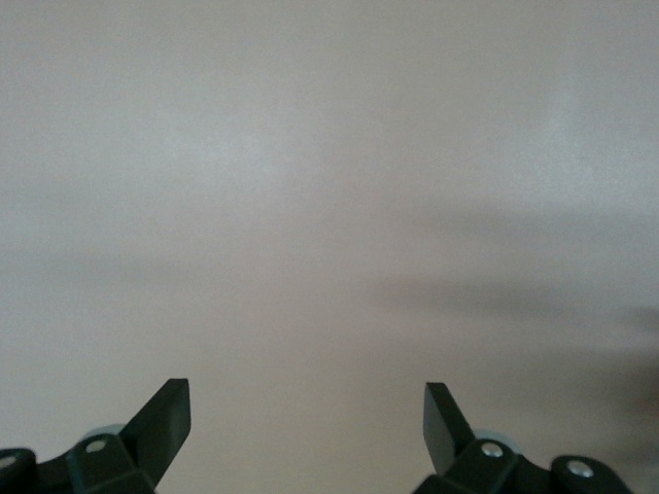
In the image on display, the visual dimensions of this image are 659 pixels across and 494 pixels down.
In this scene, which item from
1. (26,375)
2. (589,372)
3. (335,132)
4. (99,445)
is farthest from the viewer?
(26,375)

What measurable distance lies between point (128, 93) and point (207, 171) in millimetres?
134

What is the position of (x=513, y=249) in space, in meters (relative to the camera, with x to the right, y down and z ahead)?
(0.222, -0.002, 0.488)

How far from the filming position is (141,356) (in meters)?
0.546

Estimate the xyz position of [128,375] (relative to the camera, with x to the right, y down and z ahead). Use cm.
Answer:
(-28.5, 17.3, 55.3)

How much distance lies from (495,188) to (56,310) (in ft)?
1.965

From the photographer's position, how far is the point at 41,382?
0.563m

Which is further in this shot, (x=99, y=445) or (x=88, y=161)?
(x=88, y=161)

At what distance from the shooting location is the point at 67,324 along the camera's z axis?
0.545 meters

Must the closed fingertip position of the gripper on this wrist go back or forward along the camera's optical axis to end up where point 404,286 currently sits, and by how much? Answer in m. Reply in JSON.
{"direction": "forward", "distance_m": 0.341}

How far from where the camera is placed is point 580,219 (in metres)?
0.477

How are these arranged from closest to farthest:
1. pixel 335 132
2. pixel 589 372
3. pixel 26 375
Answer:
1. pixel 335 132
2. pixel 589 372
3. pixel 26 375

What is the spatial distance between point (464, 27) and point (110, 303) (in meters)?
0.561

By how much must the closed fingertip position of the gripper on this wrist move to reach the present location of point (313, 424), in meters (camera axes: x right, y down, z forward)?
(-0.016, 0.176, 0.384)

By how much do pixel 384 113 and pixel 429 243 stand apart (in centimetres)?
16.5

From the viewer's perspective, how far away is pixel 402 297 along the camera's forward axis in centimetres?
50.8

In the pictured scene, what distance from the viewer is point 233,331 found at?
0.531m

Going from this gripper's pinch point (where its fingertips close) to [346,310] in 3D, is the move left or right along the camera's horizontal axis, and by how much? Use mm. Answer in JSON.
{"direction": "right", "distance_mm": 28}

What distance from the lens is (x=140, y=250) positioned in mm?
519

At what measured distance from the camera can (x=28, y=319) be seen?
547mm

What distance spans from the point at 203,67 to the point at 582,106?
1.461 ft

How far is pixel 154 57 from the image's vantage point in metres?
0.475

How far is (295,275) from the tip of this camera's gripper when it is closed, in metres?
0.351

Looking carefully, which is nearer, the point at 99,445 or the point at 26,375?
the point at 99,445

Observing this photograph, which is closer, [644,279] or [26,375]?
[644,279]

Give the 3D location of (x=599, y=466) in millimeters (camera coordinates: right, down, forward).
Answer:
(65, 53, 97)

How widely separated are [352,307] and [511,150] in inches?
10.61
